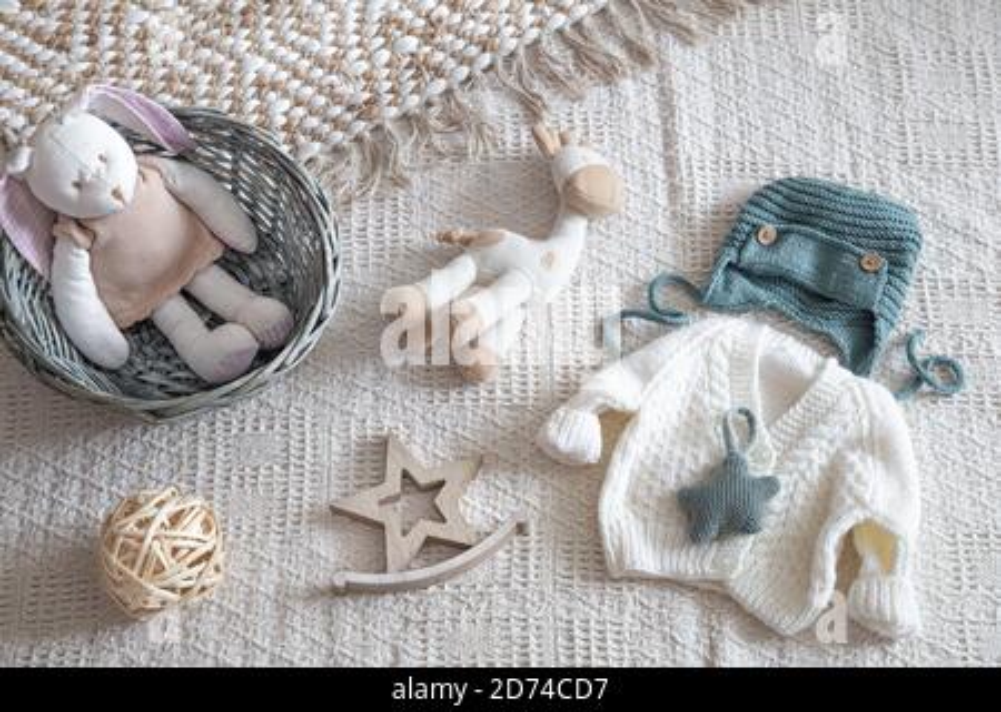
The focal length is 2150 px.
What's the minimum gripper opening that fits around the wooden star toy near x=423, y=530? Answer: 15 centimetres
How far from the knitted white sweater near x=793, y=446 is the wooden star toy near x=423, y=530? Answer: 30 centimetres
What would you say the width of the rattan ball near x=161, y=552 is? Answer: 10 centimetres
What's the straight distance from the rattan ball near x=161, y=552 over to the sweater sleeve near x=886, y=523? Answer: 55 centimetres
